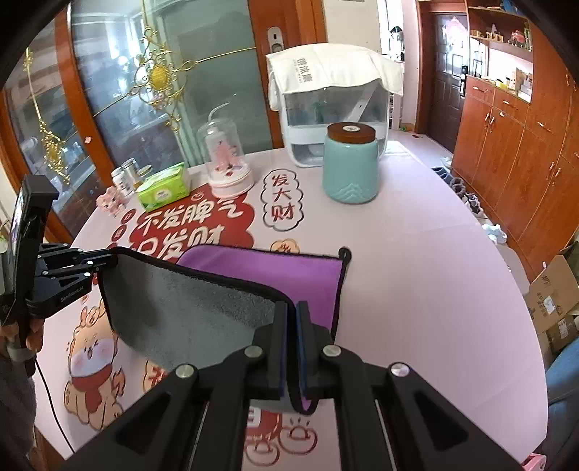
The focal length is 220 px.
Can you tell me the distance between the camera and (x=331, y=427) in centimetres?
18.3

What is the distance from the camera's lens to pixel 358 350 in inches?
9.46

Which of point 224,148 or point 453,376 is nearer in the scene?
point 453,376

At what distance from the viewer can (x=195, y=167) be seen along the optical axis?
63.0cm

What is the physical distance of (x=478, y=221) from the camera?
0.34 m

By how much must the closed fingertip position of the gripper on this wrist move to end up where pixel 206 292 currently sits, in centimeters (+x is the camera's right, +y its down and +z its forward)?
(-6.2, -0.5, 2.2)

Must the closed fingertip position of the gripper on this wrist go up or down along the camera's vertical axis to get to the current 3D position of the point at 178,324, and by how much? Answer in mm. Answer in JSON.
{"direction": "down", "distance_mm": 28}

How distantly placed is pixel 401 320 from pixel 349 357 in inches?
9.03

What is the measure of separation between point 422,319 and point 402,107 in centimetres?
329.5

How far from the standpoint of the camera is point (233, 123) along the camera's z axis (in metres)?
0.40

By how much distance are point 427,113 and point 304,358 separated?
11.352ft

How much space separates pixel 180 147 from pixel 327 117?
504 millimetres

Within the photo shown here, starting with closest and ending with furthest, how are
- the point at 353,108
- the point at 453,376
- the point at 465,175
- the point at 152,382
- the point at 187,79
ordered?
the point at 453,376 → the point at 152,382 → the point at 353,108 → the point at 187,79 → the point at 465,175

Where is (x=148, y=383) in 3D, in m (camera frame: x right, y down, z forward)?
(-0.203, 0.192, 0.226)

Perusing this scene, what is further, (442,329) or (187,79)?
(187,79)

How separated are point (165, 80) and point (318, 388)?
0.76m

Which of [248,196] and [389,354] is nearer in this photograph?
[389,354]

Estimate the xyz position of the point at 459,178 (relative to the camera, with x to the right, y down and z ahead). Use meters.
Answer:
(1.539, -0.640, 1.507)

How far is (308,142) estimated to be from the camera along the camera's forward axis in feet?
1.50

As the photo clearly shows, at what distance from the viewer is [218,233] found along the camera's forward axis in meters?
0.41

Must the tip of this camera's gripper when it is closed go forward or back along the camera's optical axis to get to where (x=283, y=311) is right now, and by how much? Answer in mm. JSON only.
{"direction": "back", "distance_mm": 18}

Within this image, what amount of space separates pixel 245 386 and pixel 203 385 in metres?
0.02

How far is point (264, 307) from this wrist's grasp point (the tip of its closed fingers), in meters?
0.02

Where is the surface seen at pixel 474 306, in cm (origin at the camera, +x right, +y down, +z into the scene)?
(27.9, 8.6, 24.1)

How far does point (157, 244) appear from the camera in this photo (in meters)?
0.41

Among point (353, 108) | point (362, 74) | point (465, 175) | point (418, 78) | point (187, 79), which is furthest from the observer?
point (418, 78)

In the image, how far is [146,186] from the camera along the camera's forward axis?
1.524ft
